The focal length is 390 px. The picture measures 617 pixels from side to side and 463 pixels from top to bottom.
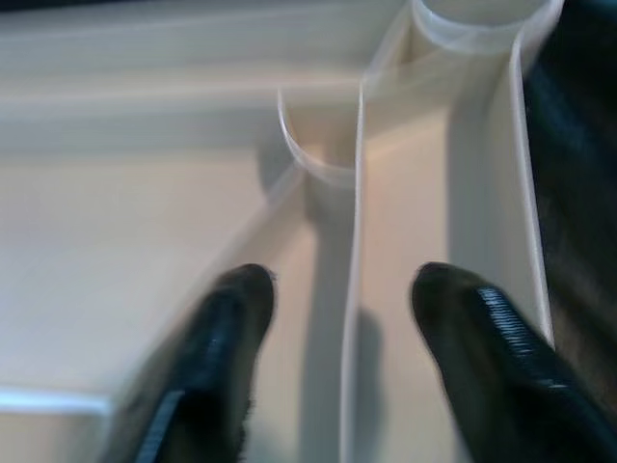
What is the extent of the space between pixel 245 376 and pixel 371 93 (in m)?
0.114

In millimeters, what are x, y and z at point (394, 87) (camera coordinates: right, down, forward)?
(32, -54, 149)

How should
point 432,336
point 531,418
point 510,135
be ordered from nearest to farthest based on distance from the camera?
point 531,418
point 432,336
point 510,135

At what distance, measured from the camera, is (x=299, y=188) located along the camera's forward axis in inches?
6.00

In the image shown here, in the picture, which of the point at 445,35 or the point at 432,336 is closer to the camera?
the point at 432,336

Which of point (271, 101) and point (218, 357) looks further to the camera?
point (271, 101)

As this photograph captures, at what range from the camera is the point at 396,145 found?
155 millimetres

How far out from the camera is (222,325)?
0.231 feet

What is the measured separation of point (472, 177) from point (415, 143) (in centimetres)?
2.6

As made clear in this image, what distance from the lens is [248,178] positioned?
0.160 meters

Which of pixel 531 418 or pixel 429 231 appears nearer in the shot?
pixel 531 418

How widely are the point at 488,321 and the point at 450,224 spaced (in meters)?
0.075

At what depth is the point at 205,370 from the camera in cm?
6.1

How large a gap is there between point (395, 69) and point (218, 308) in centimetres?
11.6

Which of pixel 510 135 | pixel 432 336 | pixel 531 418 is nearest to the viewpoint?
pixel 531 418

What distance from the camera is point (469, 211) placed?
0.139 meters

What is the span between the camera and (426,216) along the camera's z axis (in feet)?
0.467

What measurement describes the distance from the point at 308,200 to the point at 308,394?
0.234 feet

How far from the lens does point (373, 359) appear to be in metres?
0.115

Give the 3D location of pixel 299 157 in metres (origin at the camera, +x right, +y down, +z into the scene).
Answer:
(-0.005, -0.028, 0.149)

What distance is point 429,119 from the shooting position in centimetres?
15.6

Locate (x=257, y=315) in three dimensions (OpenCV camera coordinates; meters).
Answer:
(-0.011, 0.018, 0.083)
